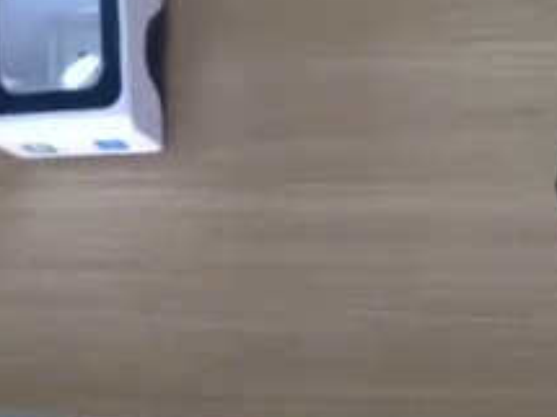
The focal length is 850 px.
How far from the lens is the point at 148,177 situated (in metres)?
0.48

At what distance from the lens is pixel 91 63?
17.19 inches

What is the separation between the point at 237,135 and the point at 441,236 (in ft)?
0.40

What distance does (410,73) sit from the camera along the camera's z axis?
45.7cm

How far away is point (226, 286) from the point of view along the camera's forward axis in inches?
18.25

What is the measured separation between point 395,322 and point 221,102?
152 millimetres

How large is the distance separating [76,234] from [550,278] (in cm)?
25.4

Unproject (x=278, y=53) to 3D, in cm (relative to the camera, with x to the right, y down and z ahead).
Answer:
(-0.2, -8.6, 47.3)

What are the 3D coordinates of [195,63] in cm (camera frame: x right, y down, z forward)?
(-4.8, -8.3, 48.3)

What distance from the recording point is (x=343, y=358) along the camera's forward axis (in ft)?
1.46

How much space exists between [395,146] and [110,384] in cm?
20.3

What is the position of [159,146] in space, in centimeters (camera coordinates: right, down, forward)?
(-6.8, -3.5, 47.3)

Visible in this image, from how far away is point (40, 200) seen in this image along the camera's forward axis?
494mm

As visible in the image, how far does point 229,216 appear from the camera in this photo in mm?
468

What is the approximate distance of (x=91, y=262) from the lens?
48.1 cm

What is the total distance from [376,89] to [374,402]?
16.2 cm

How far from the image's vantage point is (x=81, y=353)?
47.6 centimetres

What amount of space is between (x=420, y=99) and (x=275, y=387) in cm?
16.8
